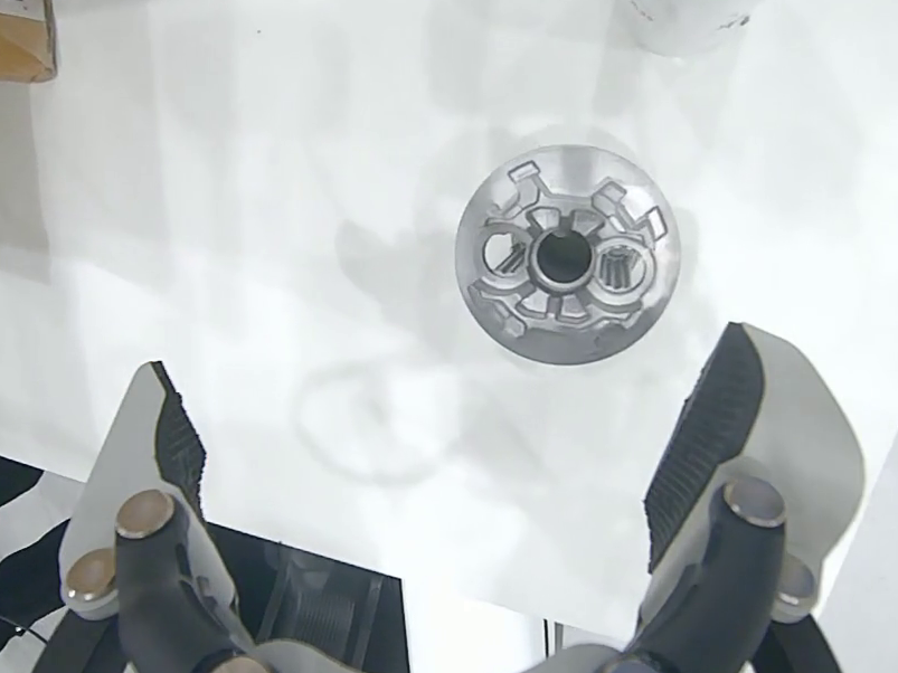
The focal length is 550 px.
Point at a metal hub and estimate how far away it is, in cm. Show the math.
Pixel: (569, 252)
Endpoints: (458, 272), (677, 238)
Size in pixels = √((677 - 458)² + (272 - 238)²) = 222 px
Real size ≈ 5.7 cm
Depth = focal length · real size / size in pixels = 550 · 5.7 / 222 = 14.1 cm
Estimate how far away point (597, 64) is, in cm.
17.4
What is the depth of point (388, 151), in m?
0.20
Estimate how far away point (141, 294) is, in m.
0.27
